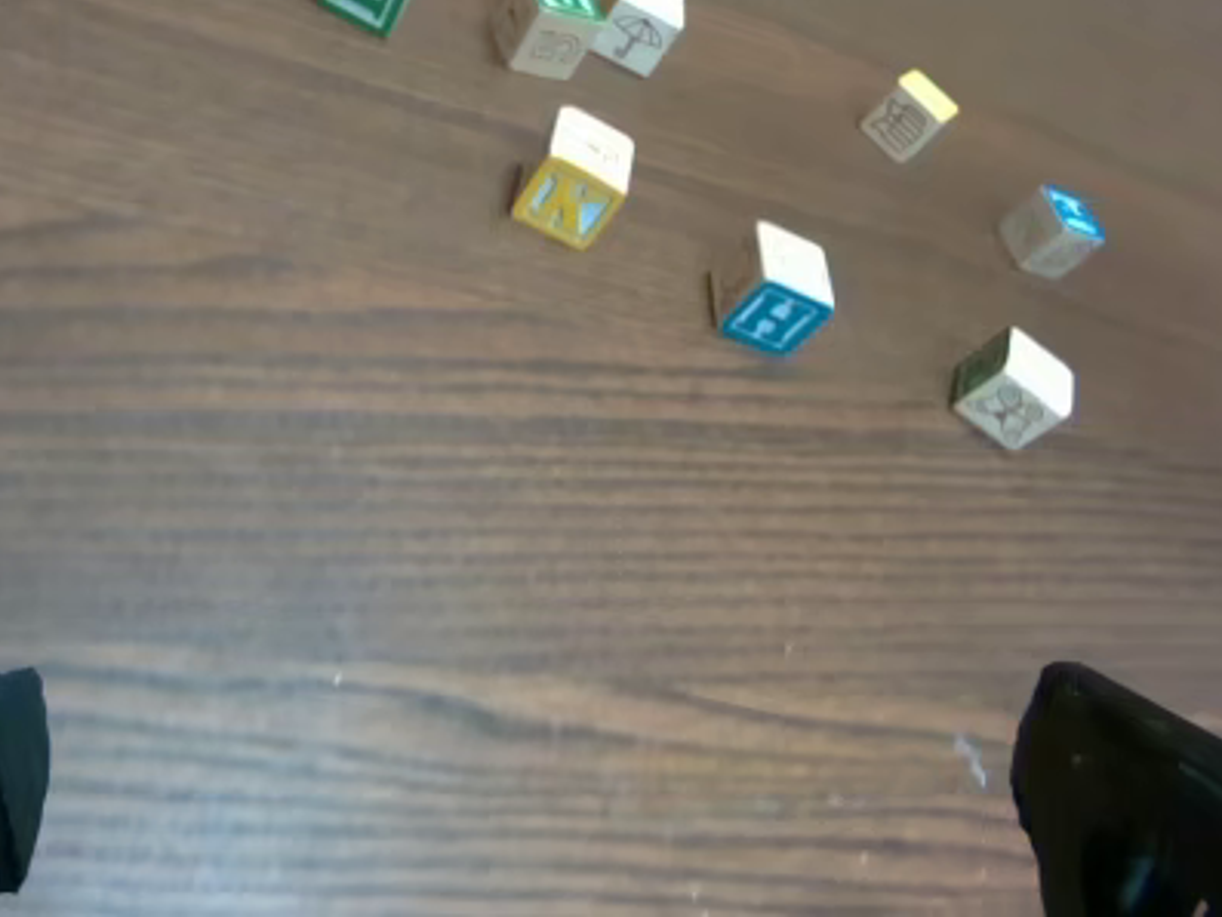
<question>For a 0.9 inches opening, is the cream cube @ column 1014, row 380 narrow enough?</question>
<answer>nope</answer>
<question>Report the point-to-point distance between the cream cube @ column 1014, row 380 and the white cube @ column 644, row 4. A rough figure will do.</question>
<answer>It's about 8 inches.</answer>
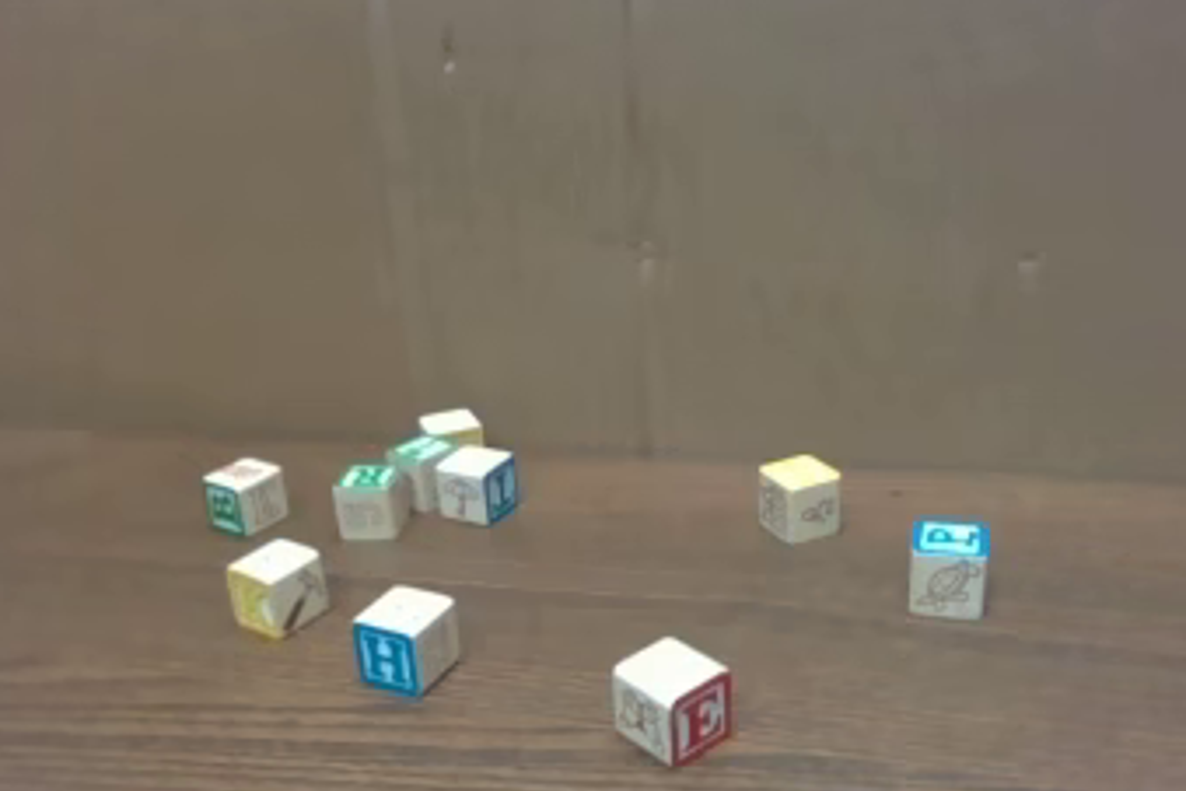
<question>For a 4 inches opening, is the white cube @ column 676, row 680 narrow enough?</question>
<answer>yep</answer>
<question>Report the point-to-point distance between the white cube @ column 676, row 680 and the green-faced cube @ column 246, row 502. A rough figure will do.</question>
<answer>It's about 11 inches.</answer>
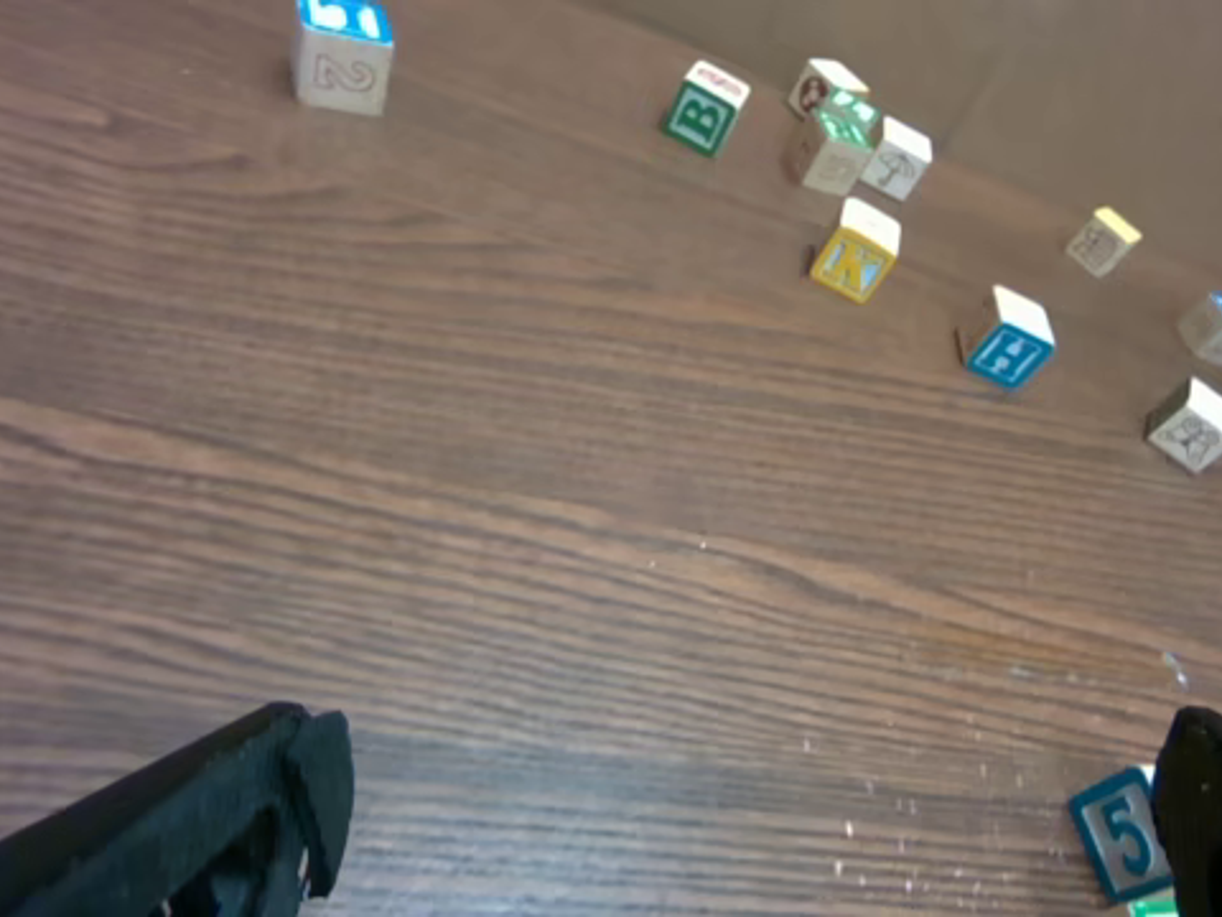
<question>For a 2 inches opening, is the green-faced cube @ column 703, row 113 narrow enough?</question>
<answer>yep</answer>
<question>Report the point-to-point distance between the white cube @ column 342, row 54 and the green-faced cube @ column 703, row 113. A rough figure will do.</question>
<answer>It's about 7 inches.</answer>
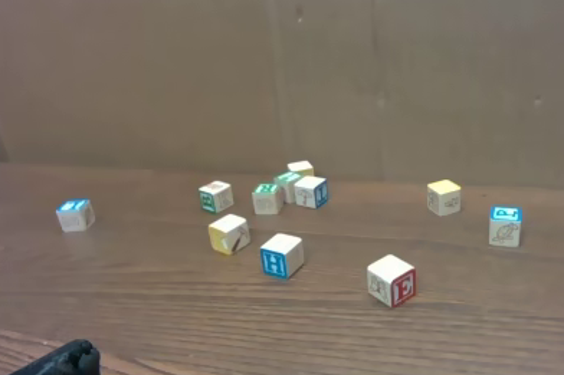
<question>Report the point-to-point distance between the cream cube @ column 281, row 250 and the green-faced cube @ column 268, row 196. A rough figure will do.</question>
<answer>It's about 6 inches.</answer>
